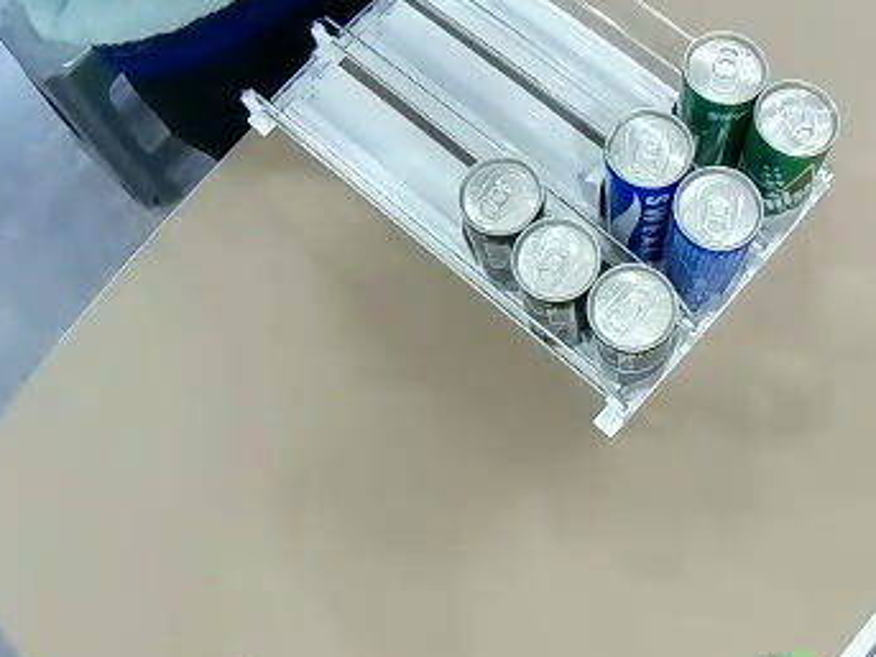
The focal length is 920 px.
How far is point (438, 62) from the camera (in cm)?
68.8
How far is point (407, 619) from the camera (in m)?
0.62
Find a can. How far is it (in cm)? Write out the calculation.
Location: (721, 205)
Edges: (673, 226), (748, 251)
Apparent size = sqrt((748 - 673)**2 + (251 - 226)**2) = 79 px
Physical size ~ 4.5 cm
Depth = focal length * physical size / apparent size = 920 * 4.5 / 79 = 52.4 cm
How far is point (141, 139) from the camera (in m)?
1.66
